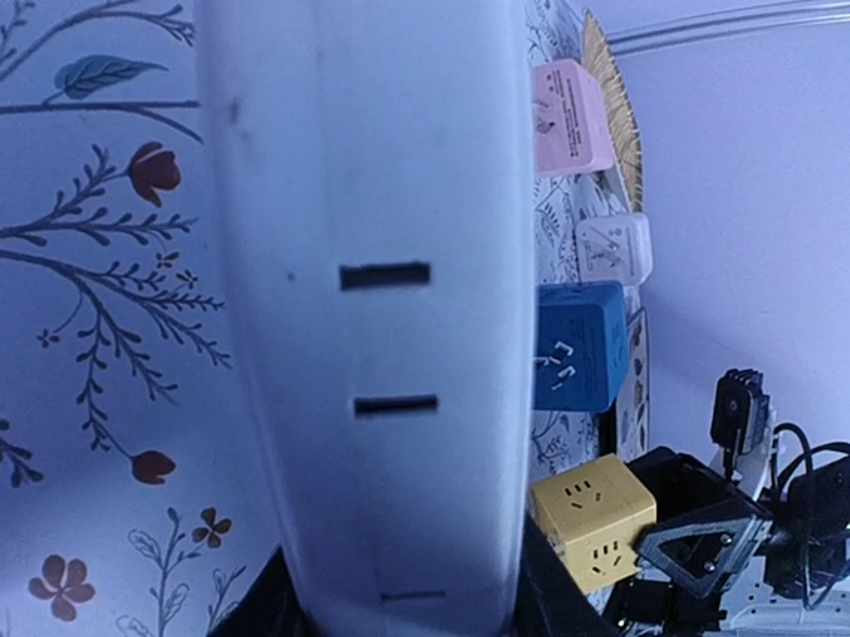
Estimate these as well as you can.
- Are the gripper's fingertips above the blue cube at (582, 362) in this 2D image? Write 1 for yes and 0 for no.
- 0.
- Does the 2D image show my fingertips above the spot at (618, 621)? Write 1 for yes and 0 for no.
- 1.
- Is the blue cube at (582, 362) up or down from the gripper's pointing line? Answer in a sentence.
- For pointing at the blue cube at (582, 362), the required vertical shift in the end effector's frame is down.
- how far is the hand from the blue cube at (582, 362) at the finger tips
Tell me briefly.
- 0.177m in a straight line.
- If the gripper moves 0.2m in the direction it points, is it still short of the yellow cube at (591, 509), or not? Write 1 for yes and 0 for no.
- 0
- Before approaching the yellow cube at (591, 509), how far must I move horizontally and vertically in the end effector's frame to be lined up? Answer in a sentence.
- The in-plane displacement from the gripper axis to the yellow cube at (591, 509) amounts to 0.099m to the right and 0.142m down.
